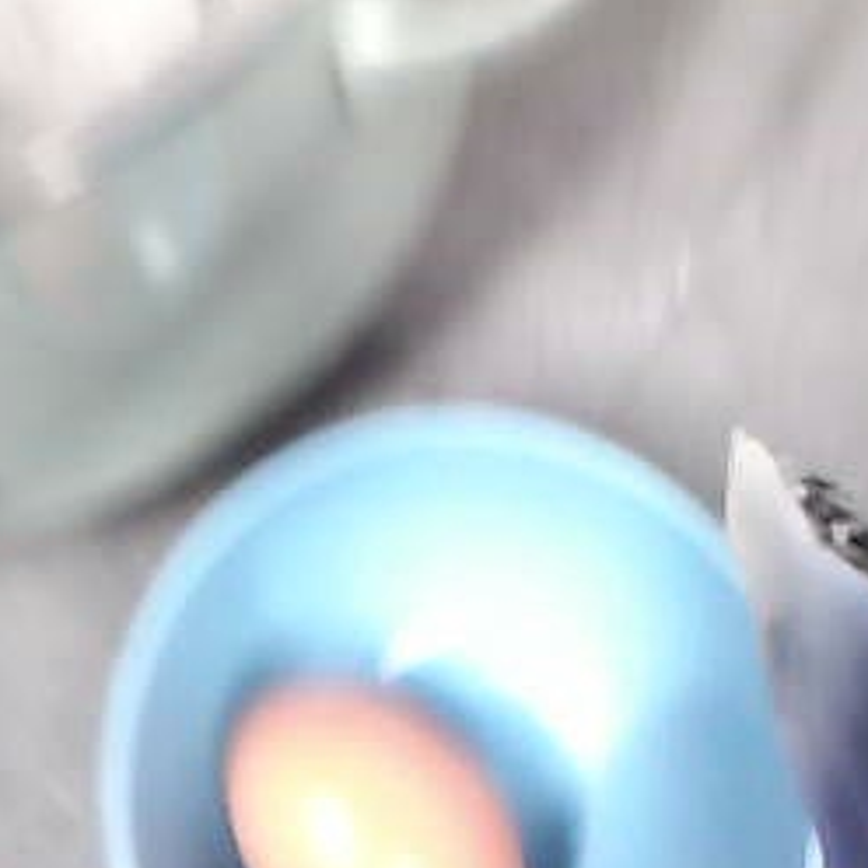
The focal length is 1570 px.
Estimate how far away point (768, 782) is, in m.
0.273
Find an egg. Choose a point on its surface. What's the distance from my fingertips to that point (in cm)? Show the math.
Where the fingertips would meet: pixel (324, 509), depth ≈ 13.4 cm
Egg: pixel (362, 806), depth ≈ 28.3 cm
Ahead = object depth − fingertip depth = 28.3 − 13.4 = 14.9 cm
Right of the fingertips ≈ 0.7 cm
Down from the fingertips ≈ 8.2 cm
Distance = √(ahead² + right² + down²) = √(14.9² + 0.7² + 8.2²) = 17.0 cm
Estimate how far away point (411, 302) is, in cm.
36.5
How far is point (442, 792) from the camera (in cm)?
28.5
